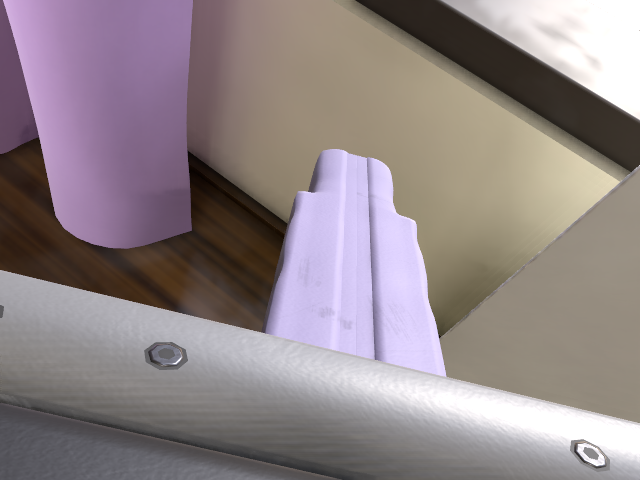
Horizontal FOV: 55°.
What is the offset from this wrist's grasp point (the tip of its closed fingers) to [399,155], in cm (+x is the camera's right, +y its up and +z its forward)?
(4.7, 4.3, 23.7)

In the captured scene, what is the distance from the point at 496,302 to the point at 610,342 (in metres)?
0.058

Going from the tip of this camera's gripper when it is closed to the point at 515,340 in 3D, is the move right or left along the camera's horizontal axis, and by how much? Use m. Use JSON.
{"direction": "right", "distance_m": 0.105}

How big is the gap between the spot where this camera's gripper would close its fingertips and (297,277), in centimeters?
7.8

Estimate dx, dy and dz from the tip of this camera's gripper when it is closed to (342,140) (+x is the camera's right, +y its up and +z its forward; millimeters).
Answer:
(9, 58, 262)

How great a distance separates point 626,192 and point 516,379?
22.0 centimetres

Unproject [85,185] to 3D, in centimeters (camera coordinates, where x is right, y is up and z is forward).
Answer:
(-16.4, 3.8, 42.9)

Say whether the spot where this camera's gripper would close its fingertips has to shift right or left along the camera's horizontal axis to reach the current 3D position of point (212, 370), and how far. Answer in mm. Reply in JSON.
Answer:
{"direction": "left", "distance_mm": 20}

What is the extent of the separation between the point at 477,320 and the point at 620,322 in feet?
0.269

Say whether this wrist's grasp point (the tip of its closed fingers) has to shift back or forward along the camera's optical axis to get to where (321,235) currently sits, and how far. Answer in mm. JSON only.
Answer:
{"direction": "back", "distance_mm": 58}

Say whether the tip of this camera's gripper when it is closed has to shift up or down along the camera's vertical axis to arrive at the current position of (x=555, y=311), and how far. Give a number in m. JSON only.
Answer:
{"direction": "down", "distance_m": 0.050}

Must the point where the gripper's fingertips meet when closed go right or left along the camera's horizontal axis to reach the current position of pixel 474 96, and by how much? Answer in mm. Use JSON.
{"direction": "right", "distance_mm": 82}

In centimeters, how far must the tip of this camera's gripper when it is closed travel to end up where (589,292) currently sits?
15.1

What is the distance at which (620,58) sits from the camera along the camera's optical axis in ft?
1.131

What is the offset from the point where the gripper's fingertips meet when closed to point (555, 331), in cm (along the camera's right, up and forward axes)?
(11.6, -6.3, 13.8)

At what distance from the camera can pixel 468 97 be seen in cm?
35.8

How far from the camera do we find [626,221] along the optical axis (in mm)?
226

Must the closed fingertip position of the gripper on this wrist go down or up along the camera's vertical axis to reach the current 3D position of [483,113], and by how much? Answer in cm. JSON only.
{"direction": "up", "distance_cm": 5.9}

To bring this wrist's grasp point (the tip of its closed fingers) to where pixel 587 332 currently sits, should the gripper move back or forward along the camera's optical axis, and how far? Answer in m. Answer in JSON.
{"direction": "forward", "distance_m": 0.124}

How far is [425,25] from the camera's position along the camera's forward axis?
1.171 ft
